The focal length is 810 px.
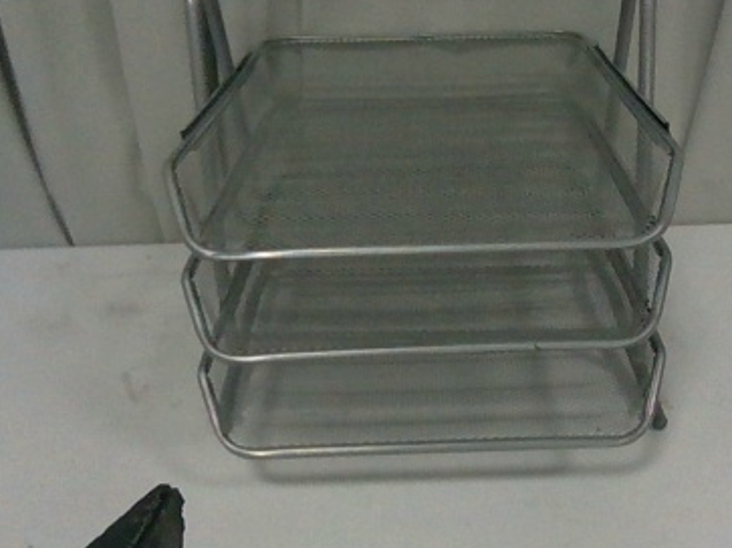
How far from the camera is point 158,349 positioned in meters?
0.599

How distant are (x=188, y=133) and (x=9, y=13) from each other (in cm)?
28.6

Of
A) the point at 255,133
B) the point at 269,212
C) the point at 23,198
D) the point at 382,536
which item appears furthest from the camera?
the point at 23,198

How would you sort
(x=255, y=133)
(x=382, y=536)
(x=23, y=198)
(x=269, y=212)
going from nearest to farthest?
(x=382, y=536) → (x=269, y=212) → (x=255, y=133) → (x=23, y=198)

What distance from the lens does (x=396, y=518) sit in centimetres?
44.0

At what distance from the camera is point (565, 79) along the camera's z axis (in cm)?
65.6

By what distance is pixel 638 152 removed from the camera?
1.495 ft

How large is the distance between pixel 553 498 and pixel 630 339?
0.106m

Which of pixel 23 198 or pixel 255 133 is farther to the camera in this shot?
pixel 23 198

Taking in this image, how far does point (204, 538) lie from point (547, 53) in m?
0.452

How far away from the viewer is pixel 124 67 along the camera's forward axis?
65.1cm

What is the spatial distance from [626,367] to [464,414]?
12.3 centimetres

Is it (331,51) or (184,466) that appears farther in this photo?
(331,51)

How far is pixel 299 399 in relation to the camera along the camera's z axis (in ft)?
1.760

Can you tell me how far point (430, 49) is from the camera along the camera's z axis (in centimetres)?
65.2

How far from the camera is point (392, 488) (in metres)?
0.460

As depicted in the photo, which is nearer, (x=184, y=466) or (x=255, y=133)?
(x=184, y=466)

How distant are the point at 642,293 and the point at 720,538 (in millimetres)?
138

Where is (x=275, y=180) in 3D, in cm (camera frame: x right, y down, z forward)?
(-7.1, -7.4, 64.9)

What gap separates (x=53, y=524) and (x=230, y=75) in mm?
316

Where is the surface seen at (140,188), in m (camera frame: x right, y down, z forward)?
(-0.196, -0.074, 0.717)

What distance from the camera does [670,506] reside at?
1.421 feet

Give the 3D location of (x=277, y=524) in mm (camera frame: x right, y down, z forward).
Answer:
(-49, 139, 442)
